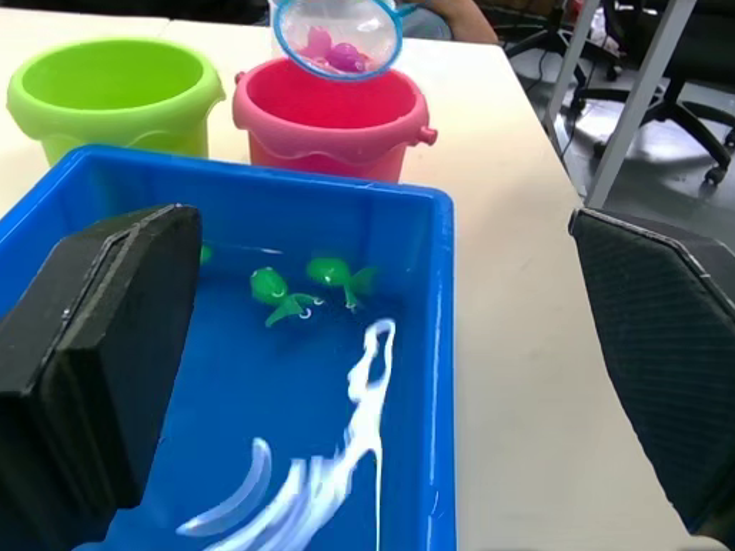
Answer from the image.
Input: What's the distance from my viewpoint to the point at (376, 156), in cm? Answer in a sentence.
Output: The point at (376, 156) lies at roughly 28.8 centimeters from the camera.
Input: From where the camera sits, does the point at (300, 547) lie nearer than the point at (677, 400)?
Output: No
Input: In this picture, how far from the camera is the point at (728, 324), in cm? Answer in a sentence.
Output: The camera sees the point at (728, 324) at a depth of 6.3 centimeters.
